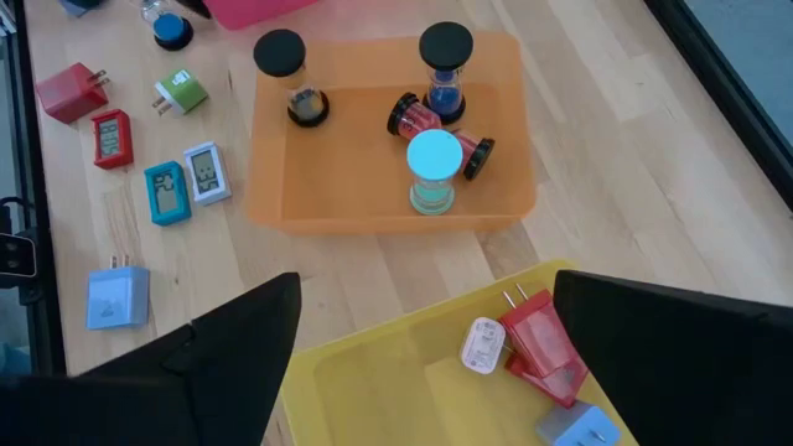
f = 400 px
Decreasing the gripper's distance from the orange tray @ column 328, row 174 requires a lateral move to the left.
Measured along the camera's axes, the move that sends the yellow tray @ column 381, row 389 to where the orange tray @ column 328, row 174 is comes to 6 centimeters to the left, 20 centimeters up and 6 centimeters forward.
